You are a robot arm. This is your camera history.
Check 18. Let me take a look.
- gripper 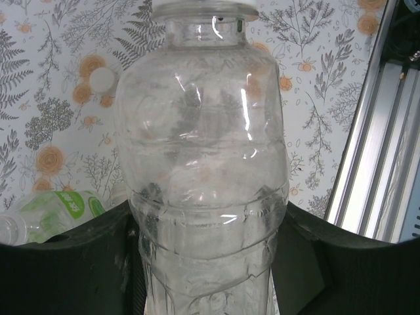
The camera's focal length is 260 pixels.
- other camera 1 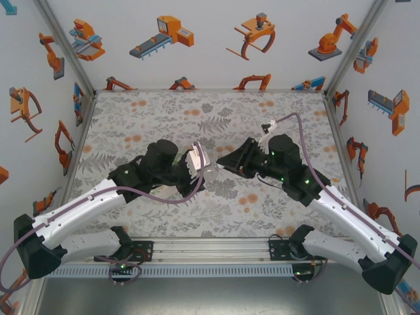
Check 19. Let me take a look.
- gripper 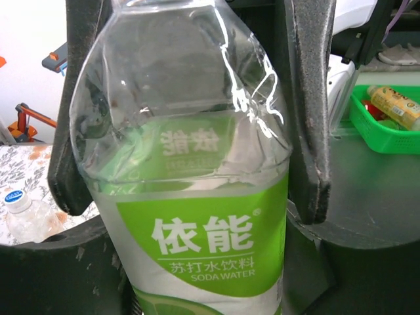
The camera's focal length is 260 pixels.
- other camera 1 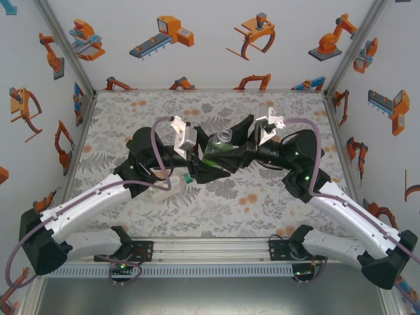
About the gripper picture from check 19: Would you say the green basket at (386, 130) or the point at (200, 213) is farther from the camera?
The green basket at (386, 130) is deeper.
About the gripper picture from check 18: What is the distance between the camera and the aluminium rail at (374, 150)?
Estimated at 33.2cm.
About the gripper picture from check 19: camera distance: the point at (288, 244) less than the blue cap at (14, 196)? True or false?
true
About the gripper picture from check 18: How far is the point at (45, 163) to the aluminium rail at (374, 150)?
roughly 44.9cm
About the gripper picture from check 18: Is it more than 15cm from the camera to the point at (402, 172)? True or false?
true
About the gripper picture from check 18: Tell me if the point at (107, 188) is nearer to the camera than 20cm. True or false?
false
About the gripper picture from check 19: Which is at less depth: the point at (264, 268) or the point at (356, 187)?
The point at (264, 268) sits closer.
